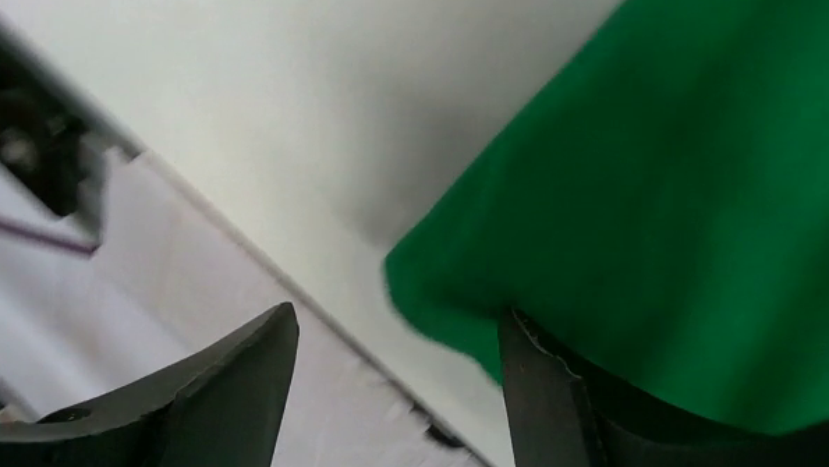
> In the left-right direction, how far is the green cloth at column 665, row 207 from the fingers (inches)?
Right: 2.3 in
